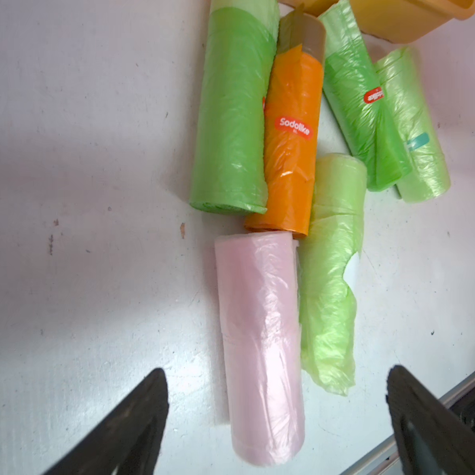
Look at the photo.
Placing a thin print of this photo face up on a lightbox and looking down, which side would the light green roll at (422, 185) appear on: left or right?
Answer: right
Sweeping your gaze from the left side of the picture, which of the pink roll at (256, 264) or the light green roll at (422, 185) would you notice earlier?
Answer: the pink roll
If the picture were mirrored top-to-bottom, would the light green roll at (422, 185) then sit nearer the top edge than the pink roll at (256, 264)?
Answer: no
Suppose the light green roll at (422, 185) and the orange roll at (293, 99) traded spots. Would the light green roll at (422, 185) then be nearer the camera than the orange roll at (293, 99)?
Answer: yes
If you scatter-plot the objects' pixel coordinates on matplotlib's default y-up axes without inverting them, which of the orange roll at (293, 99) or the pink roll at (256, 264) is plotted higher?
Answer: the pink roll
